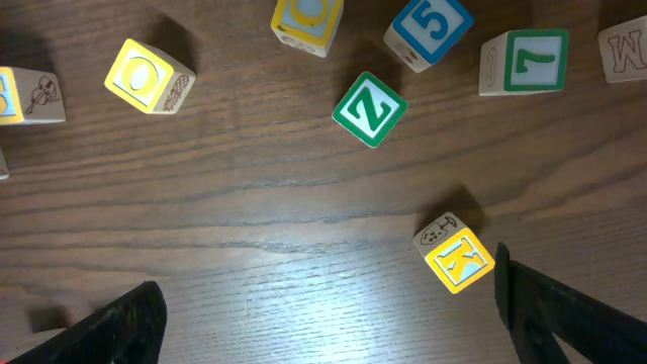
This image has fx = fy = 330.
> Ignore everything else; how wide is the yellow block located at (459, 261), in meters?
0.029
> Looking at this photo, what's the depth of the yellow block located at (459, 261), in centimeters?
18.5
